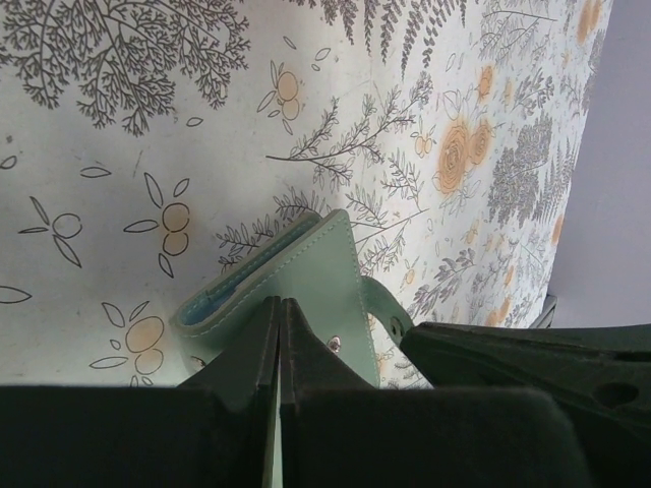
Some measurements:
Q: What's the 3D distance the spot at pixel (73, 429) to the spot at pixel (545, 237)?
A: About 0.569 m.
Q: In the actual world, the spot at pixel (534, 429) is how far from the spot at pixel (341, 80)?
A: About 0.161 m.
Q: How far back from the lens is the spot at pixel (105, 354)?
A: About 0.119 m.
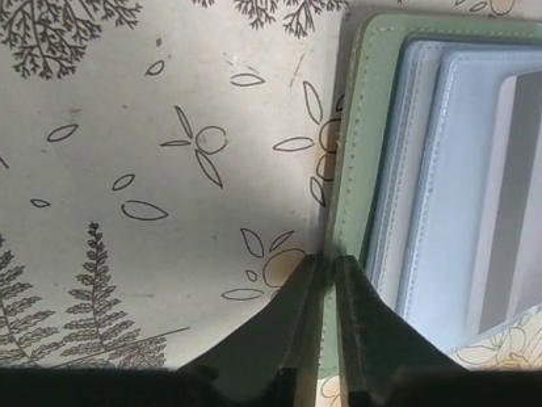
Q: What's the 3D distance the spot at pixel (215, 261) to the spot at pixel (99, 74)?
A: About 0.051 m.
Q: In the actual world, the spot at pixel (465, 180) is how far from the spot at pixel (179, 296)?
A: About 0.078 m.
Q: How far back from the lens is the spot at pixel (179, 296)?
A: About 0.137 m.
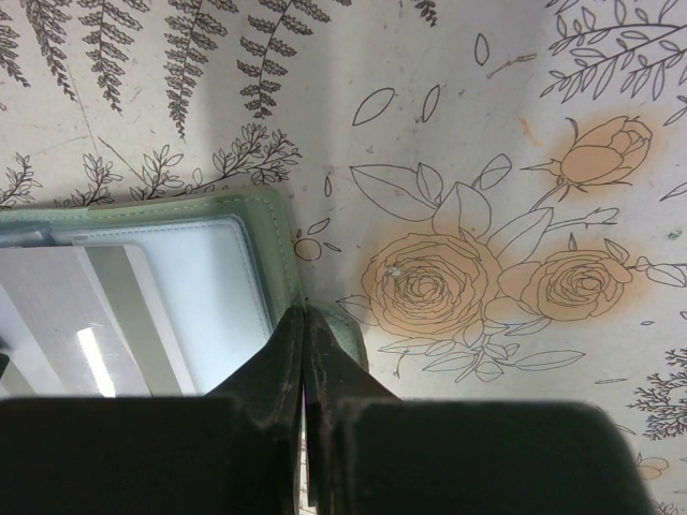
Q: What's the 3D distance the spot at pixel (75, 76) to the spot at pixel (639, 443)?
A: About 0.218 m.
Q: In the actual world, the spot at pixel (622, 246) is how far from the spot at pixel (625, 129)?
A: About 0.033 m.
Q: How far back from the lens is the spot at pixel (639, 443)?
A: About 0.174 m.
